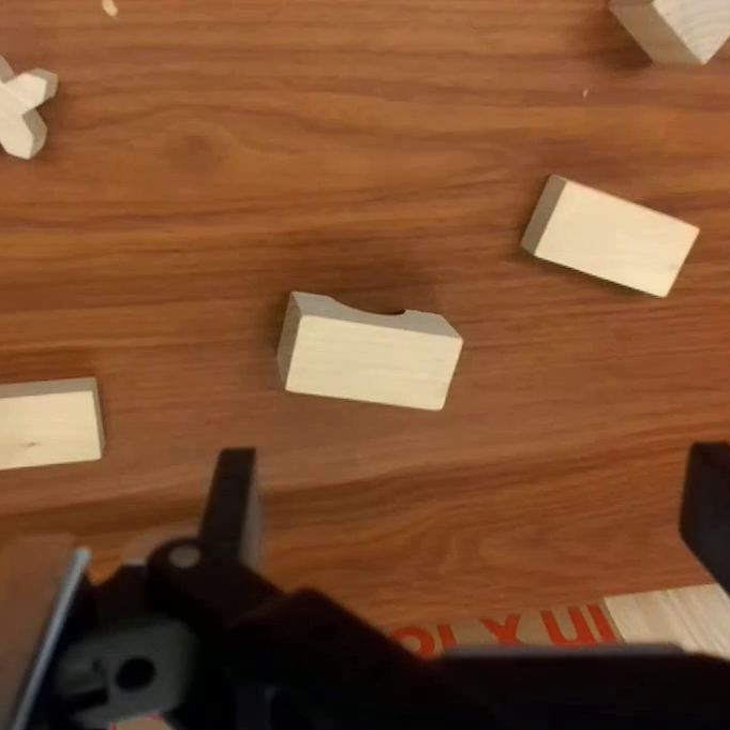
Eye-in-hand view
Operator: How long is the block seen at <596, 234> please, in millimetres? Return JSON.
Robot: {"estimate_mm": 62}
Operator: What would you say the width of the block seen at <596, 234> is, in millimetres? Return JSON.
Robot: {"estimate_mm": 30}
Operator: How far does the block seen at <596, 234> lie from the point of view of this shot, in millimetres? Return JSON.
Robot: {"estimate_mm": 297}
